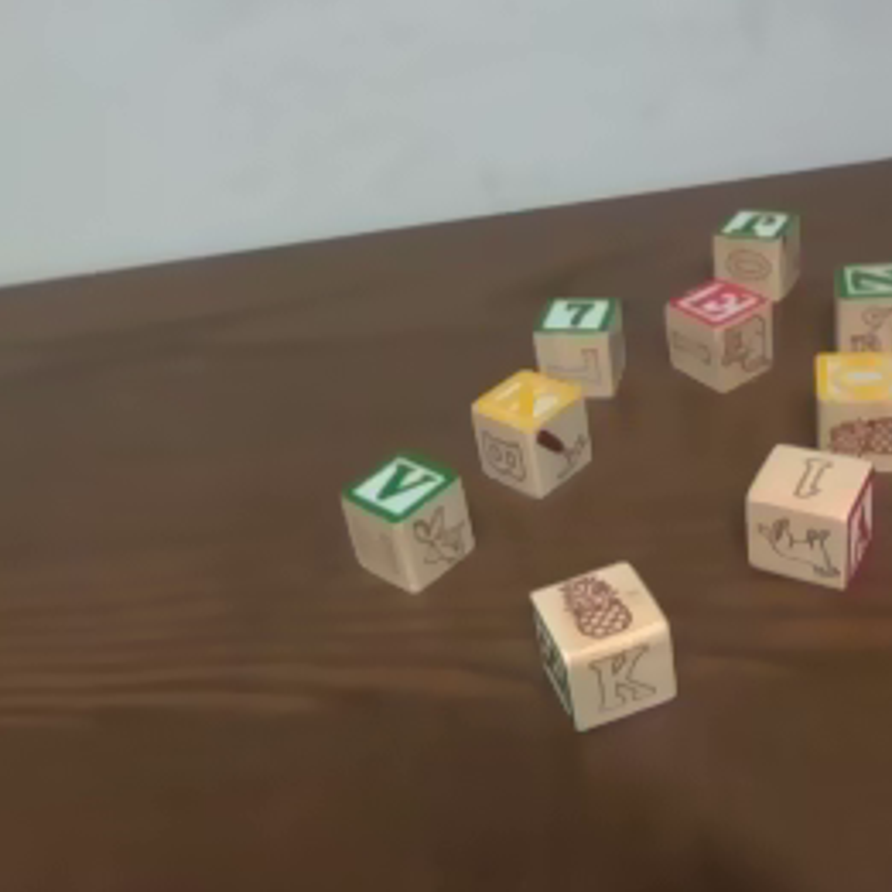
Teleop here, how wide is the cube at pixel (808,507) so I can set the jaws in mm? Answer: 36
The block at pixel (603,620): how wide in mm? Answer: 34
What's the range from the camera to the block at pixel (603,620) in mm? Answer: 299
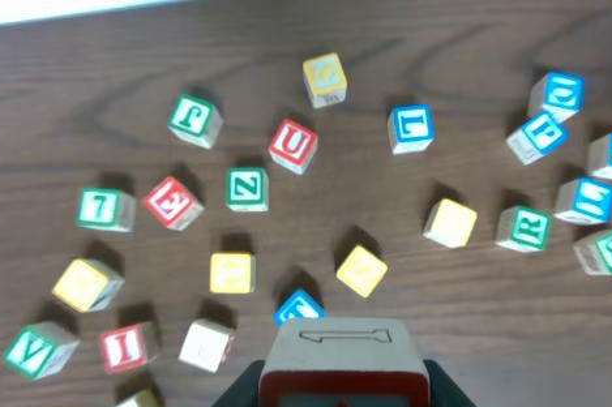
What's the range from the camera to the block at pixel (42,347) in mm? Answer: 316
